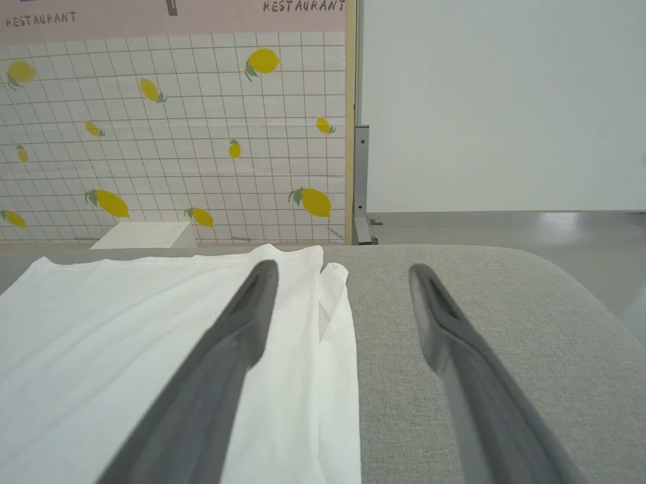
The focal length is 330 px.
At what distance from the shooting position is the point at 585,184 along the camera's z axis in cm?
104.4

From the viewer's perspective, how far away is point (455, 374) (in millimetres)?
71

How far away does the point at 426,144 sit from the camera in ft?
3.29

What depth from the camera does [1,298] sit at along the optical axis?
0.36 metres

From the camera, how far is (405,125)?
0.97 meters

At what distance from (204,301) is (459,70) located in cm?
91.1

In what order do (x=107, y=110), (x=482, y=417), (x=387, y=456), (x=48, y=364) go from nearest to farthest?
(x=482, y=417), (x=387, y=456), (x=48, y=364), (x=107, y=110)

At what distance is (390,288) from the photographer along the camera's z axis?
1.195 ft

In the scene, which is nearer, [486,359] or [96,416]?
[486,359]

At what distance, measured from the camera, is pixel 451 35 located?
0.84m

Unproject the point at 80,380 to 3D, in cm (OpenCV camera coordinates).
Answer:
(-19.9, 11.4, 26.9)

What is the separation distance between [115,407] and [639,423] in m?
0.40

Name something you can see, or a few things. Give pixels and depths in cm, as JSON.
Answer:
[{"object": "plain white panel", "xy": [540, 100], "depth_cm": 91.8}]

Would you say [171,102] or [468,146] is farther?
[468,146]

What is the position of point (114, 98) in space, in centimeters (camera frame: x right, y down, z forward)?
(-51.1, -35.2, 80.4)

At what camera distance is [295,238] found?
0.99 m

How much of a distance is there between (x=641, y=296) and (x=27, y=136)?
169.5 centimetres

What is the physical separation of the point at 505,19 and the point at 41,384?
1132 millimetres
